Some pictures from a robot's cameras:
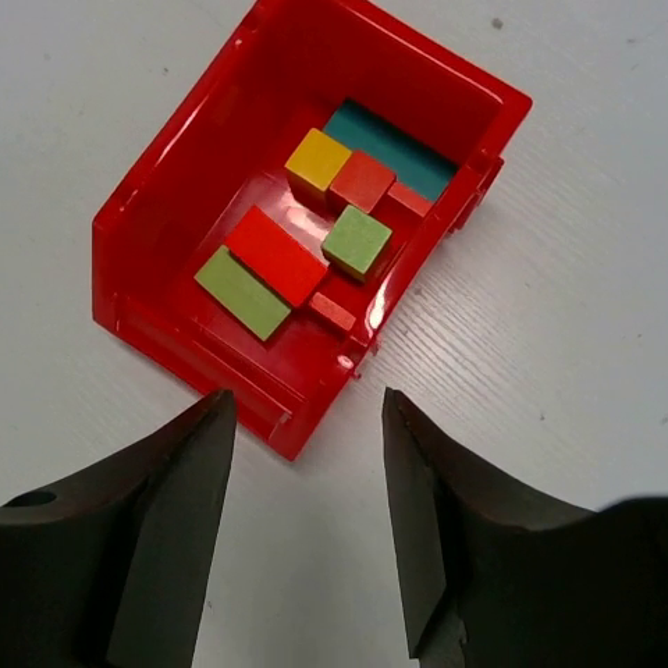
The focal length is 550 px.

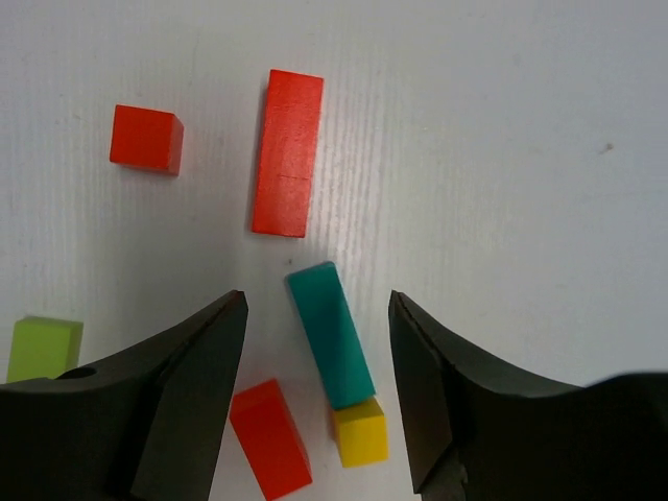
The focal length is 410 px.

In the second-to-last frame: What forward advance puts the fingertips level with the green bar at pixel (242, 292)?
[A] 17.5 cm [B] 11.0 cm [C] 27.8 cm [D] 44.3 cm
[B] 11.0 cm
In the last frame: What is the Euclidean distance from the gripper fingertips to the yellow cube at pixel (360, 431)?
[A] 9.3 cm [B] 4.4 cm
[A] 9.3 cm
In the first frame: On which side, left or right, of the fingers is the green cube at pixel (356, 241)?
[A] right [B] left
[A] right
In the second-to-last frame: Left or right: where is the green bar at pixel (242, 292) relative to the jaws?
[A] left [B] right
[A] left
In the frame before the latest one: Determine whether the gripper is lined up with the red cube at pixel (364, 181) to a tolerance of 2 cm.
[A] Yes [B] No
[B] No
